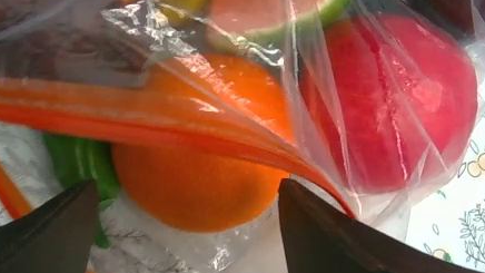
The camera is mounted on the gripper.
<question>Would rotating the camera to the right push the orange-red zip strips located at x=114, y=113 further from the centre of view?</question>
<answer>yes</answer>
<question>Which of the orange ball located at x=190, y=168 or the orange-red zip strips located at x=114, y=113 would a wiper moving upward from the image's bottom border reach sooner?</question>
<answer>the orange ball</answer>
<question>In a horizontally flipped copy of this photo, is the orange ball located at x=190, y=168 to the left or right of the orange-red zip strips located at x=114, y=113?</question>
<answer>left</answer>
